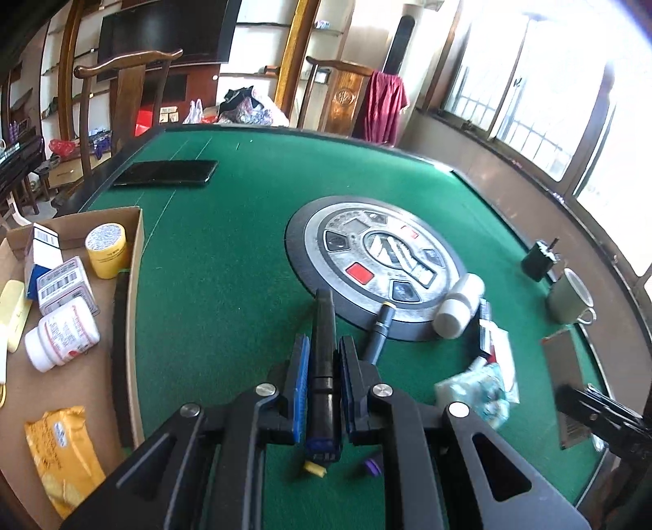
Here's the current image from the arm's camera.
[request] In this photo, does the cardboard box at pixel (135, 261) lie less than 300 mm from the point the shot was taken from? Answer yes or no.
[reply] Yes.
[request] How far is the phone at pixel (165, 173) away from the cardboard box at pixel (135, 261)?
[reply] 202 mm.
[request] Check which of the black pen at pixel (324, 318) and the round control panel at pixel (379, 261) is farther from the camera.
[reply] The round control panel.
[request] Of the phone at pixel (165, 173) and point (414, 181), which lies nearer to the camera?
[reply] The phone at pixel (165, 173).
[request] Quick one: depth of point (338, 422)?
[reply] 82 mm.
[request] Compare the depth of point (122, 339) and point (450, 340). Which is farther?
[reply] Point (450, 340).
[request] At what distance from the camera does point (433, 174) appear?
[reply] 559 mm.
